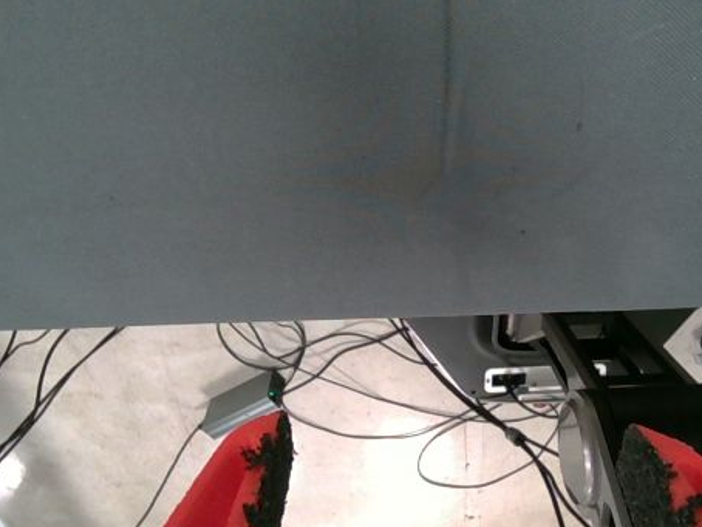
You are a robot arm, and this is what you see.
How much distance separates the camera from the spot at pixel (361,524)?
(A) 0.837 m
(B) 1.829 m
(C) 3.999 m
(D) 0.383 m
B

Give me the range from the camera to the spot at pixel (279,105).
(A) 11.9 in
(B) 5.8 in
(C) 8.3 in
C

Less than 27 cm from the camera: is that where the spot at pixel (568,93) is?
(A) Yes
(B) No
A

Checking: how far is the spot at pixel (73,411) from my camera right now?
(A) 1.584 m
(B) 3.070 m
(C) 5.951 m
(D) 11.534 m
A

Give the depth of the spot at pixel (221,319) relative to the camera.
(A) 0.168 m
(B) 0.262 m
B

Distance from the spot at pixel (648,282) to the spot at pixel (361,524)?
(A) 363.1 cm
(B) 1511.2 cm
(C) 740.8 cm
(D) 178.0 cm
D

